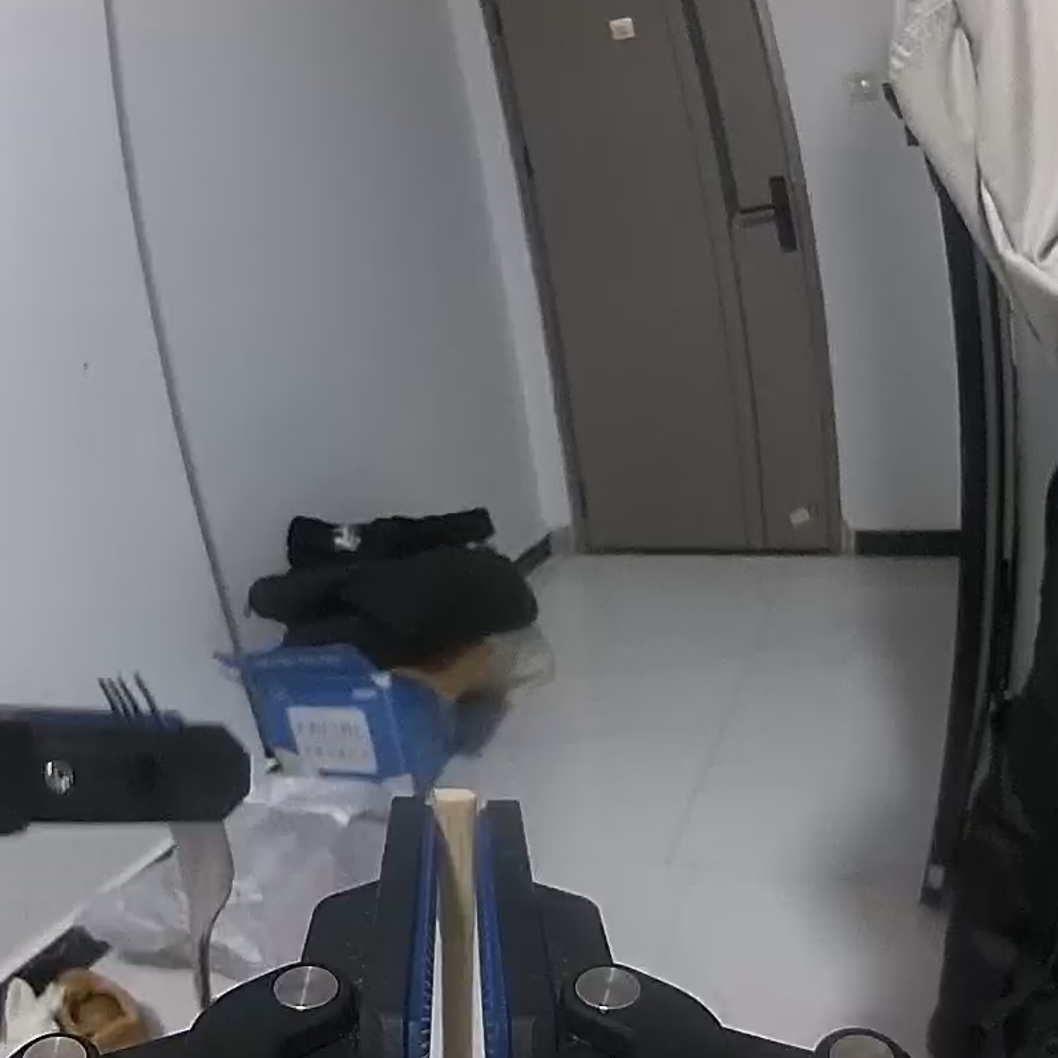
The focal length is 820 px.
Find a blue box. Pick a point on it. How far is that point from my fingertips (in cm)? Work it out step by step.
Where the fingertips would meet: at (467, 838), depth ≈ 12.9 cm
Blue box: at (342, 718), depth ≈ 137.6 cm
Ahead = object depth - fingertip depth = 137.6 - 12.9 = 124.7 cm
Right of the fingertips ≈ -20.2 cm
Down from the fingertips ≈ 14.3 cm
Straight-line distance = sqrt(ahead^2 + right^2 + down^2) = sqrt(124.7^2 + (-20.2)^2 + 14.3^2) = 127.1 cm
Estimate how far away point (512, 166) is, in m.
2.215
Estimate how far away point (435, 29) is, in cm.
196.1
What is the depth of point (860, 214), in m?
1.830
